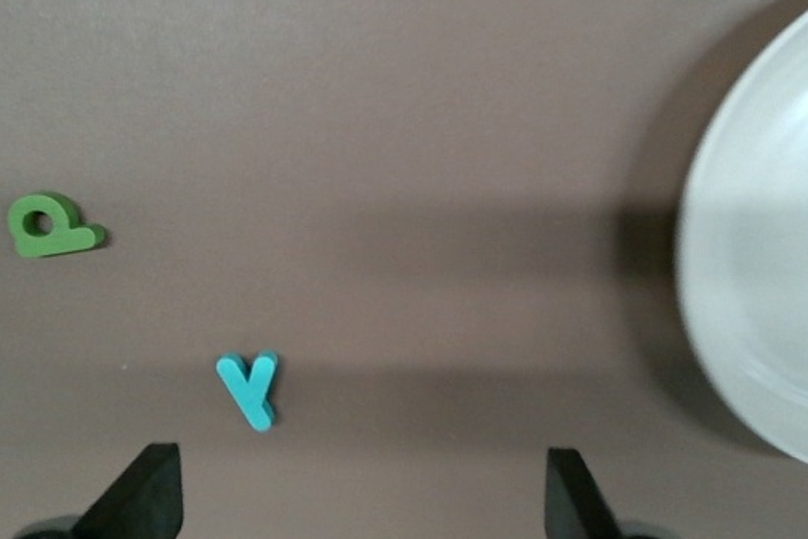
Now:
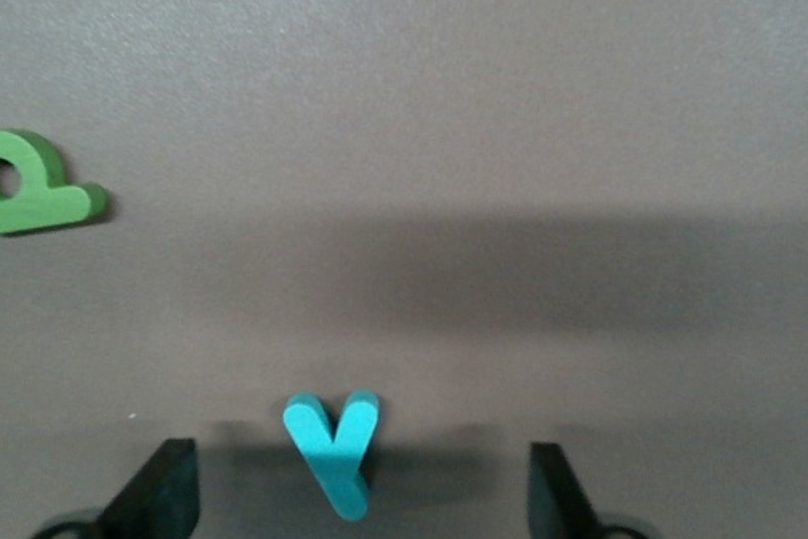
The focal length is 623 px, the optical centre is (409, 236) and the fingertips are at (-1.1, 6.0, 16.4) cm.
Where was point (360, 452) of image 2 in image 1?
[265, 389]
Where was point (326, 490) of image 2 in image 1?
[244, 411]
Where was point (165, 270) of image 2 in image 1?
[143, 275]
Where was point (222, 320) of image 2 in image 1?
[178, 306]
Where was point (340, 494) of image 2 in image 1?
[253, 414]
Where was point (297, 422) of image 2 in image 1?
[225, 370]
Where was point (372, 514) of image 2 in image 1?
[275, 425]
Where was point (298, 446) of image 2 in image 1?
[226, 384]
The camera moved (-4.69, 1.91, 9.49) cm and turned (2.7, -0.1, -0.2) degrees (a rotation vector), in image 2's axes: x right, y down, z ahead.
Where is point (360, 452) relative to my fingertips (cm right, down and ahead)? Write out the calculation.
Same point in image 1: (265, 389)
Lens distortion: small
With the camera's turn undone = (265, 389) rotated by (-2.7, 0.1, 0.2) degrees = (264, 420)
Parallax in x = 264 - 360 = -96 px
Pixels from centre = 264 - 409 = -145 px
Depth = (focal length × move right - pixels from centre × move ahead) / parallax = (623 × (-4.69) - (-145) × 9.49) / (-96) = (-2921.87 - (-1376.05)) / (-96) = -1545.82 / (-96) = 16.1 cm
Right of the camera = (x - centre x) × depth / focal length = (360 - 409) × 16.1 / 623 = -1.3 cm
Down from the camera = (y - centre y) × depth / focal length = (452 - 236) × 16.1 / 623 = 5.6 cm
From the fingertips = (right, down, depth) - fingertips = (-1.3, 5.6, 16.1) - (-1.1, 6.0, 16.4) = (-0.2, -0.4, -0.3) cm
Between the fingers? yes
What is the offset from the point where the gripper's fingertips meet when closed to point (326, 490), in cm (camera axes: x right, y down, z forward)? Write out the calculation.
Same point in image 1: (244, 411)
Lens distortion: small
With the camera's turn undone = (244, 411) rotated by (-2.7, 0.1, 0.2) degrees = (242, 442)
Parallax in x = 242 - 326 = -84 px
Pixels from centre = 242 - 409 = -167 px
Depth = (focal length × move right - pixels from centre × move ahead) / parallax = (623 × (-4.69) - (-167) × 9.49) / (-84) = (-2921.87 - (-1584.83)) / (-84) = -1337.04 / (-84) = 15.9 cm
Right of the camera = (x - centre x) × depth / focal length = (326 - 409) × 15.9 / 623 = -2.1 cm
Down from the camera = (y - centre y) × depth / focal length = (490 - 236) × 15.9 / 623 = 6.5 cm
From the fingertips = (right, down, depth) - fingertips = (-2.1, 6.5, 15.9) - (-1.1, 6.0, 16.4) = (-1.0, 0.5, -0.5) cm
Between the fingers? yes
